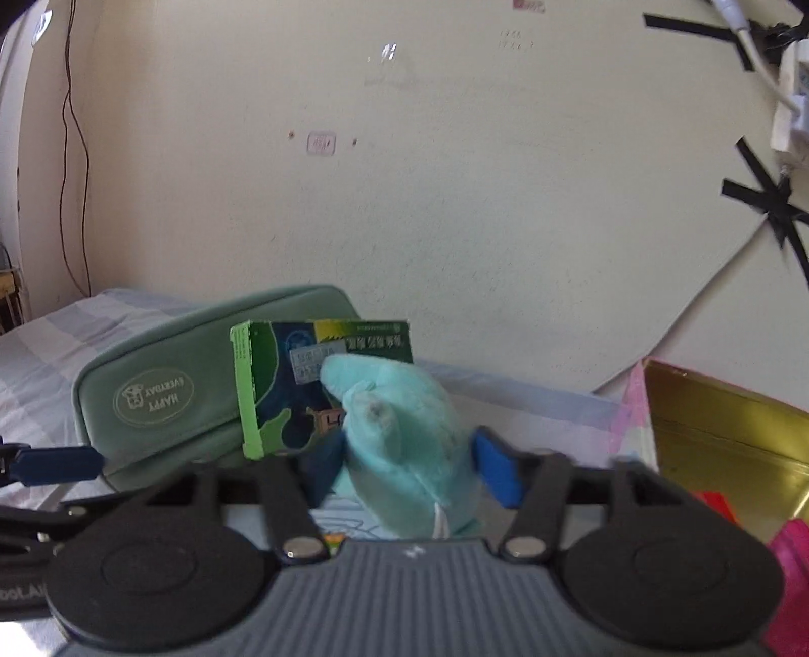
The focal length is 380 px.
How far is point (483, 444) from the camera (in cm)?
11.8
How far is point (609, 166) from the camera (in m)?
0.267
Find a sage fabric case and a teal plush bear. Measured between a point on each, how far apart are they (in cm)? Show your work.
Sage fabric case: pixel (155, 405), depth ≈ 16.1 cm
Teal plush bear: pixel (408, 455), depth ≈ 11.7 cm
Difference in the image plane ≈ 13.1 cm
Depth difference = 16.1 − 11.7 = 4.4 cm
Total distance = √(difference in the image plane² + depth difference²) = √(13.1² + 4.4²) = 13.8 cm
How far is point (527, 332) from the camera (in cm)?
34.6
